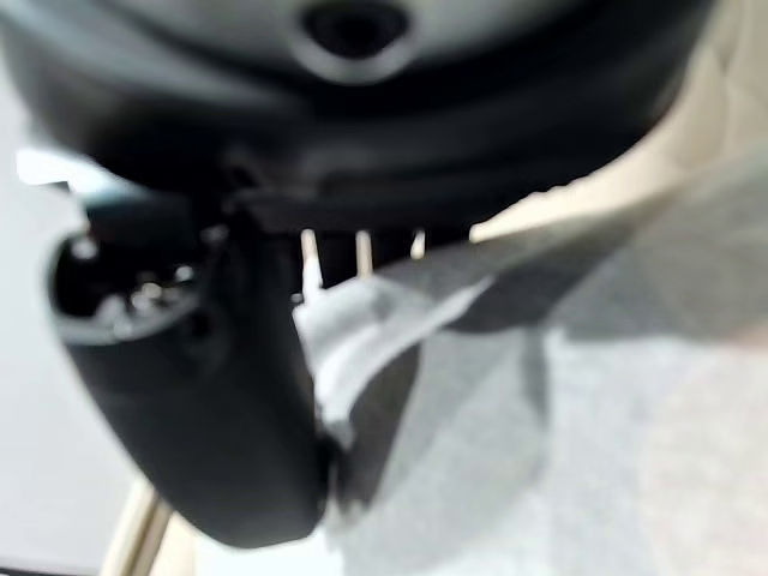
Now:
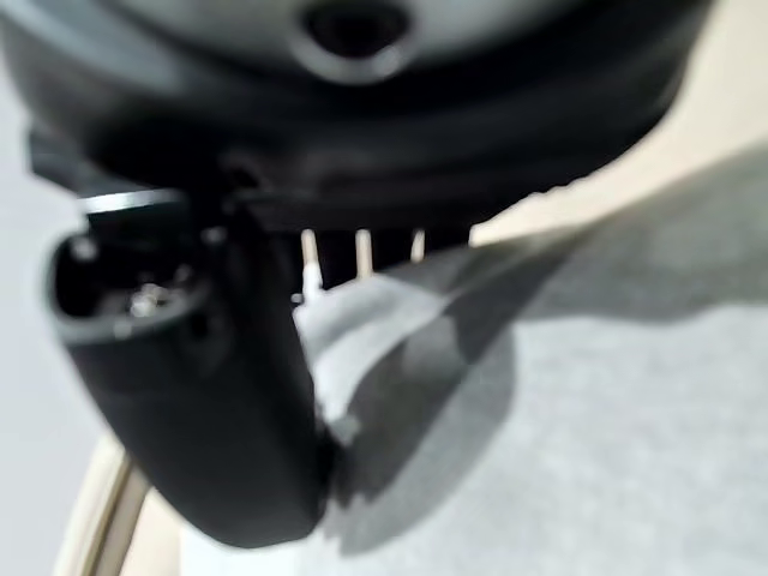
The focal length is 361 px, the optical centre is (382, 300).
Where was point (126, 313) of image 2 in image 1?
on the gripper
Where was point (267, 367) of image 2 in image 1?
on the gripper
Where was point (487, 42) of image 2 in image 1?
on the gripper
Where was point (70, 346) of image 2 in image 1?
on the gripper
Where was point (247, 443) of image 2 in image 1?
on the gripper
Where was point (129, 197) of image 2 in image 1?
moved
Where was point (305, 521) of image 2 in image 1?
on the gripper
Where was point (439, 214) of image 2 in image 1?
on the gripper
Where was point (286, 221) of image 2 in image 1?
on the gripper
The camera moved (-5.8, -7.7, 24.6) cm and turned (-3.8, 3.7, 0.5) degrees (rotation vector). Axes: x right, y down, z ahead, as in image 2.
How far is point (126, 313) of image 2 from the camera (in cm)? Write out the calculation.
Match in image 1: it moves with the camera, so can't triangulate
Estimated depth ≈ 6.1 cm
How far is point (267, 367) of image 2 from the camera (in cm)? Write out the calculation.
Match in image 1: it moves with the camera, so can't triangulate
Estimated depth ≈ 6.7 cm
